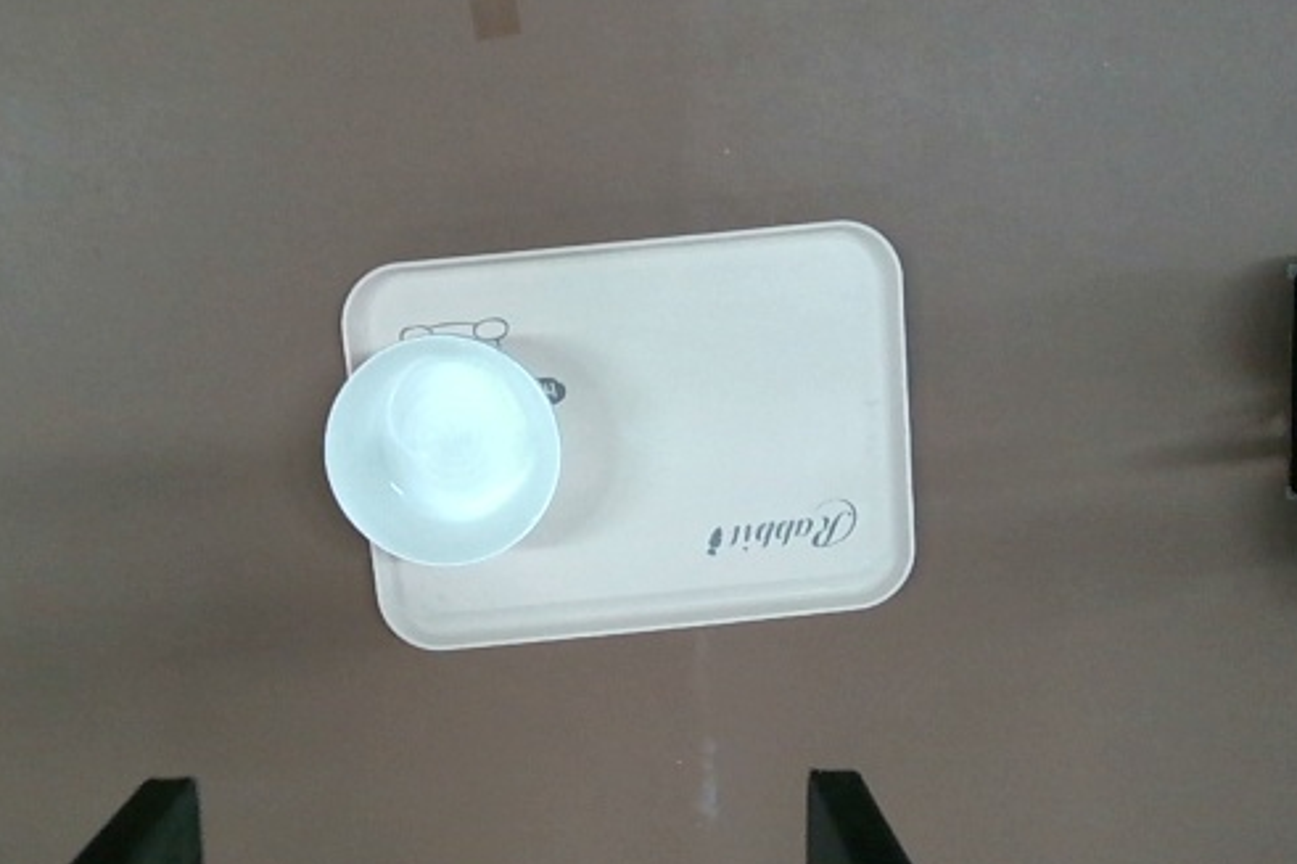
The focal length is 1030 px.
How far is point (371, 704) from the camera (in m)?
0.60
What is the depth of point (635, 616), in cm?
59.1
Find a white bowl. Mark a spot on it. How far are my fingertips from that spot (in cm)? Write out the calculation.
Where the fingertips would meet: pixel (509, 792), depth ≈ 16.4 cm
White bowl: pixel (445, 432), depth ≈ 55.7 cm
Ahead = object depth - fingertip depth = 55.7 - 16.4 = 39.3 cm
Right of the fingertips ≈ -5.9 cm
Down from the fingertips ≈ -4.8 cm
Straight-line distance = √(ahead² + right² + down²) = √(39.3² + (-5.9)² + (-4.8)²) = 40.0 cm
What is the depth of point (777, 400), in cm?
57.3
